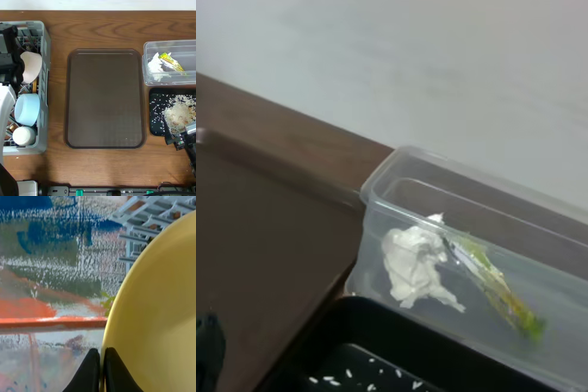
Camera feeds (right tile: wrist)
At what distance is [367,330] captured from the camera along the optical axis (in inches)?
11.27

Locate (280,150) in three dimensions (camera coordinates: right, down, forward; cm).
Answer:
(-15.2, -6.2, 54.1)

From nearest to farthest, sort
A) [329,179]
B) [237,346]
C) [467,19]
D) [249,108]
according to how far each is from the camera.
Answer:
[237,346]
[329,179]
[467,19]
[249,108]

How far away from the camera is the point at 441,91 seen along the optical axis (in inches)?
22.97

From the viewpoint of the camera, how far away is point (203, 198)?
0.397 meters

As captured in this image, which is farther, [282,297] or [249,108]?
[249,108]

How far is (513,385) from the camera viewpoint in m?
0.262

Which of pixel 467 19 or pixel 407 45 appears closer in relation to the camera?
pixel 467 19

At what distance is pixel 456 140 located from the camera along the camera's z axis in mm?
603

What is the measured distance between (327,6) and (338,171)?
0.267m

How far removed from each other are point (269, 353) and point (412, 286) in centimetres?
11.9

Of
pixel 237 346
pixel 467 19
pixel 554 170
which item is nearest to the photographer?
pixel 237 346

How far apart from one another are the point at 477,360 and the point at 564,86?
41.0 centimetres

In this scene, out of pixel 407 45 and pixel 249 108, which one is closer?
pixel 407 45

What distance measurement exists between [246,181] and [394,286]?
22.2 centimetres

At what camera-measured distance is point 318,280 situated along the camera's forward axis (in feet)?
1.115

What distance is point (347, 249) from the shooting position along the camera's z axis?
1.267 feet

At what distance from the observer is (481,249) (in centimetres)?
28.2

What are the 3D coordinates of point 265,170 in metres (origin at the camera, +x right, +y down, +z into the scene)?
(-0.152, -0.030, 0.474)

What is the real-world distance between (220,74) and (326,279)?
52.7 centimetres

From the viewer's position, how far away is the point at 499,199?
38.4cm

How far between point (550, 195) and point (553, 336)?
1.102 ft

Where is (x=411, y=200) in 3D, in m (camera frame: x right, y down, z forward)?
(0.020, 0.005, 0.395)
